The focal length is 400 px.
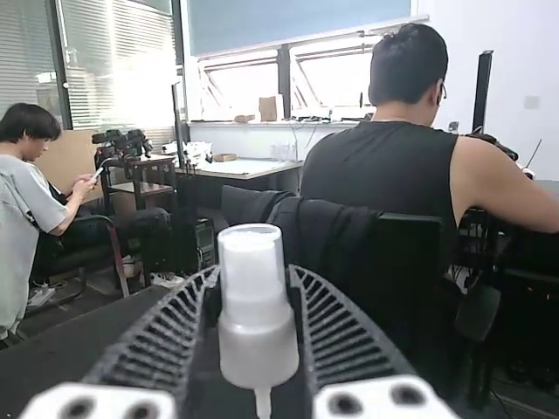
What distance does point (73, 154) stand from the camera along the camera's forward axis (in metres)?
2.56

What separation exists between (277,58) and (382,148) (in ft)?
8.08

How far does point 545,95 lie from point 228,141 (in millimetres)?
2291

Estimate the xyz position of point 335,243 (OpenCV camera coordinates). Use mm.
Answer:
(108, 65, 692)

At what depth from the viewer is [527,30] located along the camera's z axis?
1966mm

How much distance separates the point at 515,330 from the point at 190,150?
2286 millimetres

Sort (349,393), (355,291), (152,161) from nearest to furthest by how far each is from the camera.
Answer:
(349,393), (355,291), (152,161)

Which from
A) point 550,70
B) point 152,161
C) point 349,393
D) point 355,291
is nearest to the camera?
point 349,393

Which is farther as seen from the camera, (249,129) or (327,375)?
(249,129)

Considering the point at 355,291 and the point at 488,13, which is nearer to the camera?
the point at 355,291

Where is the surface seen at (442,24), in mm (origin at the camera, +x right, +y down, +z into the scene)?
(936, -1006, 2212)

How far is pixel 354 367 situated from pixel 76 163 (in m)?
2.81

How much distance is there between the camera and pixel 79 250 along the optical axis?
2188mm

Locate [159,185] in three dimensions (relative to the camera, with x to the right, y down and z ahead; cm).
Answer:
(-80.1, -14.2, 277.4)

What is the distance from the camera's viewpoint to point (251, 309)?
0.12 metres

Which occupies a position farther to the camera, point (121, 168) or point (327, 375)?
point (121, 168)

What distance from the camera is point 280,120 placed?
3.10m

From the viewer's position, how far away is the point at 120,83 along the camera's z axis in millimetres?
3325

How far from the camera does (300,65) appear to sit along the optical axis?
295.4 centimetres

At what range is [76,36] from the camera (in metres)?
3.05

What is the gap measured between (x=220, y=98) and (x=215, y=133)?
31.7 cm

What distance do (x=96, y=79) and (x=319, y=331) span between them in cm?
357.3

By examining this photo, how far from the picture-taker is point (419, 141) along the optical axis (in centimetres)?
78.4
